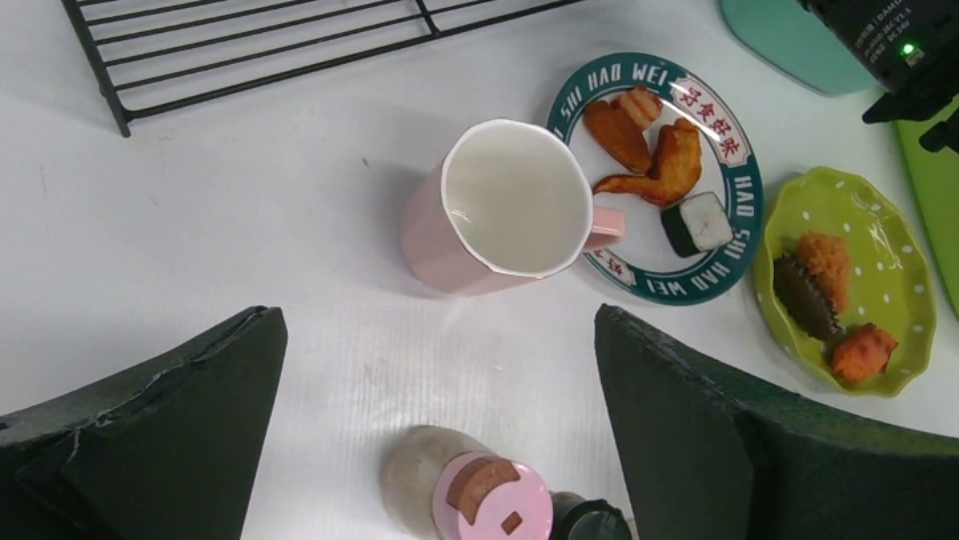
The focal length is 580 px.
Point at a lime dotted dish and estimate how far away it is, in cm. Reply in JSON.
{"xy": [829, 203], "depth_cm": 51.0}
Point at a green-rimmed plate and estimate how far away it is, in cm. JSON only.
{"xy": [669, 279], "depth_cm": 42.9}
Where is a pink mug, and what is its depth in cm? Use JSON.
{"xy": [504, 222], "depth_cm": 35.5}
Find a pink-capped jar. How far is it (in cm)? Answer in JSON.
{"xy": [465, 496], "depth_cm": 25.1}
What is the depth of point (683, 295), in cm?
41.9
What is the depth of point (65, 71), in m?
0.34
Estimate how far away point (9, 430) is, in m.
0.07
